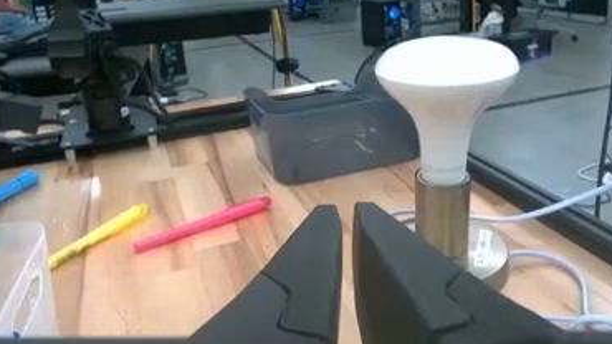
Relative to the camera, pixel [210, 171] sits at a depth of 63.6 cm.
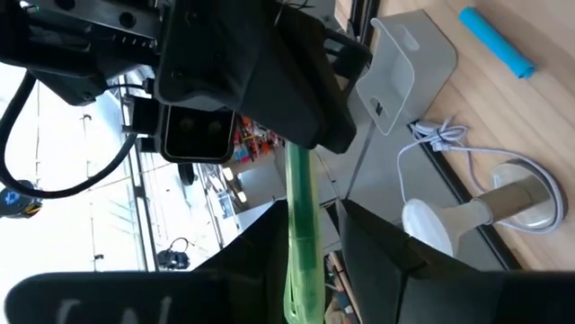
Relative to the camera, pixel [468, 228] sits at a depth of 37.1 cm.
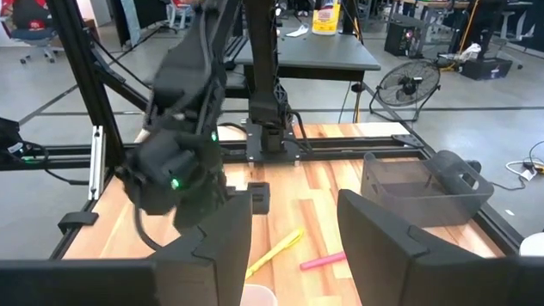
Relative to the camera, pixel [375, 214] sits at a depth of 8.2 cm.
